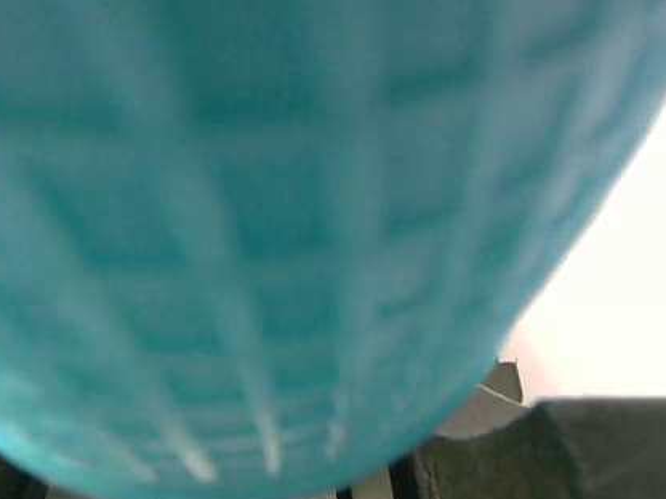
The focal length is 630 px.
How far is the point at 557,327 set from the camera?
16.95 inches

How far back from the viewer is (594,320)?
1.288ft

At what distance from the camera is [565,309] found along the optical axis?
0.41 meters

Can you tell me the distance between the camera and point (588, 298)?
1.279 ft

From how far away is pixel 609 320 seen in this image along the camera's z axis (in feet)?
1.25

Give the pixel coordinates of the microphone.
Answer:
(231, 139)

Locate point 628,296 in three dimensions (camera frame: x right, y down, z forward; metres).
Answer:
(0.159, 0.025, 0.361)

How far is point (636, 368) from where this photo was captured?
37.8 centimetres

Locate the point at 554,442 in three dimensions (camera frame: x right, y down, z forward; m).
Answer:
(0.011, 0.010, 0.034)

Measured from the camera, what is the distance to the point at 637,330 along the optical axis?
0.36m

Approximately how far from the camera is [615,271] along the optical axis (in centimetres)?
36.1
